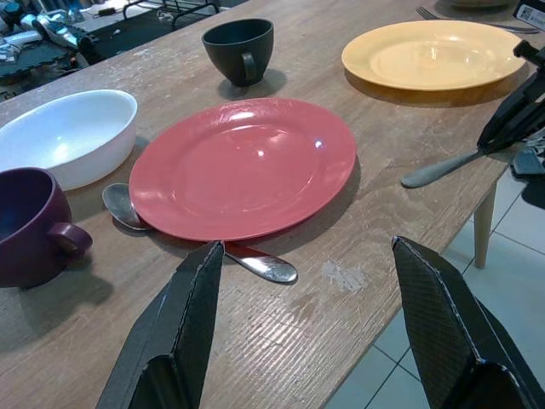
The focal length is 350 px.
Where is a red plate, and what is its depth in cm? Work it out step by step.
Position in the image: (241, 170)
Opposite edges: (130, 192), (355, 147)
Apparent span = sqrt((355 - 130)^2 + (192 - 147)^2) = 229 px
Physical span ≈ 20.7 cm
Depth = focal length * physical span / apparent span = 350 * 20.7 / 229 = 31.6 cm
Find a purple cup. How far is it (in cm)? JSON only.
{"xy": [40, 240], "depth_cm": 24.3}
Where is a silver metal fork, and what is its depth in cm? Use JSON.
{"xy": [427, 14], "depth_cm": 56.7}
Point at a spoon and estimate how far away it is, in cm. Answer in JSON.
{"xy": [267, 266], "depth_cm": 25.1}
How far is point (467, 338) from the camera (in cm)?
6.8
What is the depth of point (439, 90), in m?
0.398
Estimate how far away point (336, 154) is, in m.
0.314
